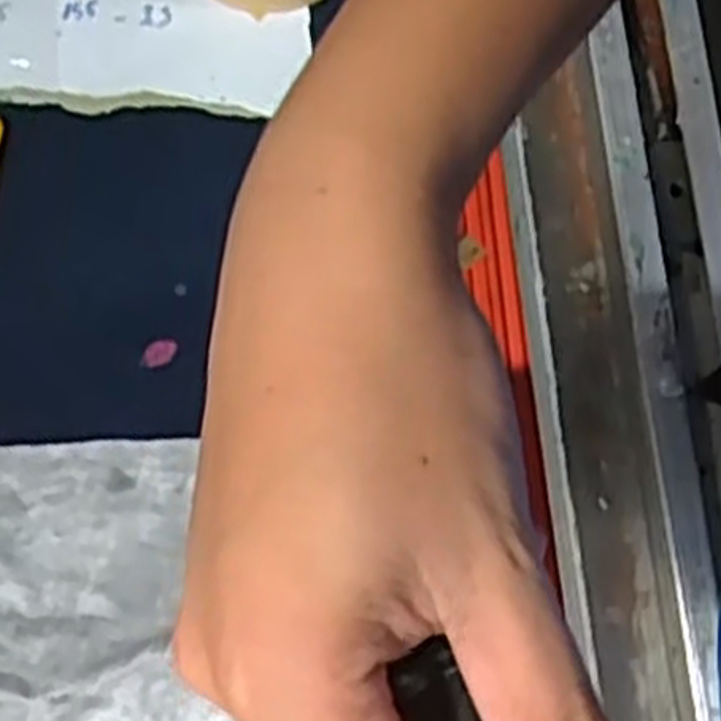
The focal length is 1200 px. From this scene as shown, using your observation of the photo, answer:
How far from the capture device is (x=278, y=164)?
228mm

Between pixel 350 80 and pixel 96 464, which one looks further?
pixel 96 464

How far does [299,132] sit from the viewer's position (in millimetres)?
225

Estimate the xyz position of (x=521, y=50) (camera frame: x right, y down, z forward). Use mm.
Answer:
(32, -62, 235)

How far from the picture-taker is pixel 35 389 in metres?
0.50

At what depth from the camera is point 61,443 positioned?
19.66 inches

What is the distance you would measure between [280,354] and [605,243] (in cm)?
33.5

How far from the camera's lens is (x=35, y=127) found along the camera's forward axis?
52.0cm

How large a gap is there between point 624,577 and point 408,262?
320 mm

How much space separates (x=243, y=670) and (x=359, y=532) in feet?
0.10

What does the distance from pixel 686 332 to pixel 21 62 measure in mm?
311

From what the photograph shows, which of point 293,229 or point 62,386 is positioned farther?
point 62,386

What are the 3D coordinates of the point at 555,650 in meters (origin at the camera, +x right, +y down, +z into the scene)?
(0.034, 0.050, 0.212)

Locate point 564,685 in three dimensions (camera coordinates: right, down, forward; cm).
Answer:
(3.5, 5.6, 21.2)

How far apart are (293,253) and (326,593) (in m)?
0.06

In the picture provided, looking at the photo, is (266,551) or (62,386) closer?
(266,551)

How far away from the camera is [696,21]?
0.49m

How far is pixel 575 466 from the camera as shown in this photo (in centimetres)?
50.6

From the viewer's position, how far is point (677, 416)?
484 millimetres

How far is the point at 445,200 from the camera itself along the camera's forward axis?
0.734 ft

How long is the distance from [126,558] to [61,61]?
0.22m
